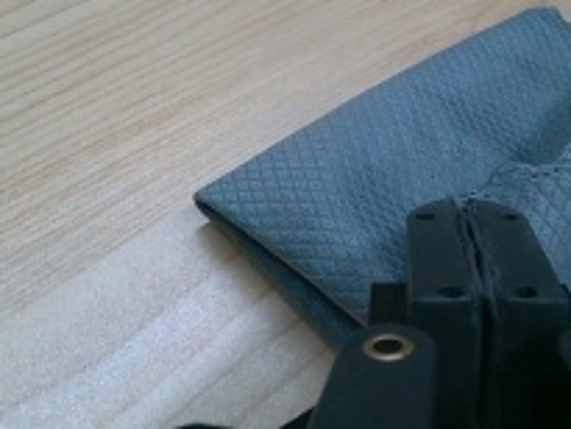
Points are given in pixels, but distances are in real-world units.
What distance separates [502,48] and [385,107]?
4.8 centimetres

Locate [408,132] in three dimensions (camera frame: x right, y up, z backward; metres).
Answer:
(0.031, 0.020, -0.147)

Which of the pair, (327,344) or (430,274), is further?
(327,344)

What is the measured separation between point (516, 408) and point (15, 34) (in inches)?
6.40

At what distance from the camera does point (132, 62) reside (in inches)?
6.89

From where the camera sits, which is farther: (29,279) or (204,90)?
(204,90)

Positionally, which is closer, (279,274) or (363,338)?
(363,338)

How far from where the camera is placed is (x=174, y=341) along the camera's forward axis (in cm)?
13.4

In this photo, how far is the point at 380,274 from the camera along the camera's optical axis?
0.110 m

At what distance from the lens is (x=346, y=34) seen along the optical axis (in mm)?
188

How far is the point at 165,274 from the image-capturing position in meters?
0.142

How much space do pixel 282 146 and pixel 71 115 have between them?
0.063 meters

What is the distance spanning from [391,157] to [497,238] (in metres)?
0.055

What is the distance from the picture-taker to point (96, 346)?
0.132 meters

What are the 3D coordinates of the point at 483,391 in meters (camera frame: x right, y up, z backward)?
(0.026, -0.023, -0.075)

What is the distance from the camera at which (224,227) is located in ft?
0.476

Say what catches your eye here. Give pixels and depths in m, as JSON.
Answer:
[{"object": "cloth", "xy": [396, 162], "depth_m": 0.139}]

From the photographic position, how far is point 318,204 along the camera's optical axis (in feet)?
0.394
